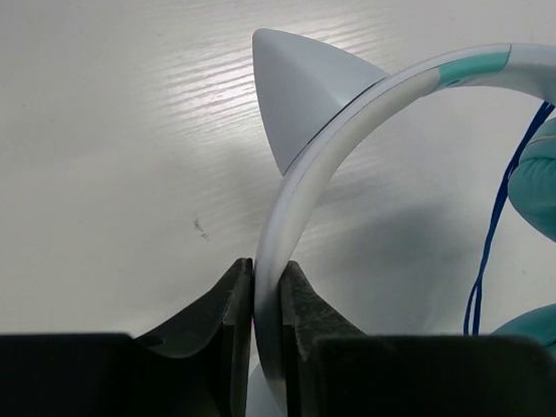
Between the white headband at pixel (x=305, y=188) and the point at (x=327, y=272), the nearer to the camera turns out to be the white headband at pixel (x=305, y=188).
The range offset of the point at (x=340, y=33) beyond the pointed ear at pixel (x=295, y=89) is 10cm.
The point at (x=185, y=42) appears at a camera distance of 21cm.
